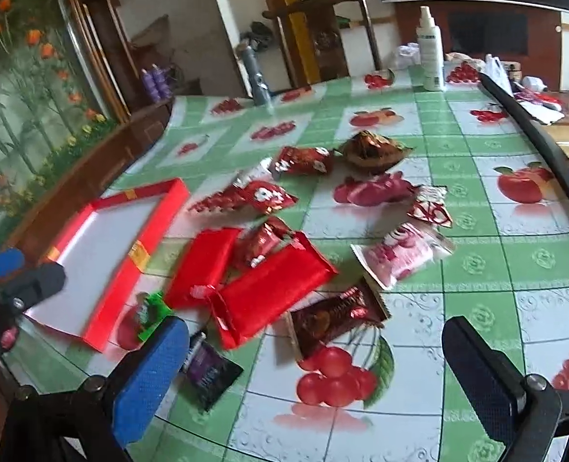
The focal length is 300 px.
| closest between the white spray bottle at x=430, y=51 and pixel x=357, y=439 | pixel x=357, y=439 |
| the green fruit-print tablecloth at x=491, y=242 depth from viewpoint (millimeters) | 215 |
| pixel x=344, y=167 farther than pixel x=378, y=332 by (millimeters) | 171 |
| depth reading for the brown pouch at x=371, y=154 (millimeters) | 305 |
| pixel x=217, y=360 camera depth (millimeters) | 202 |
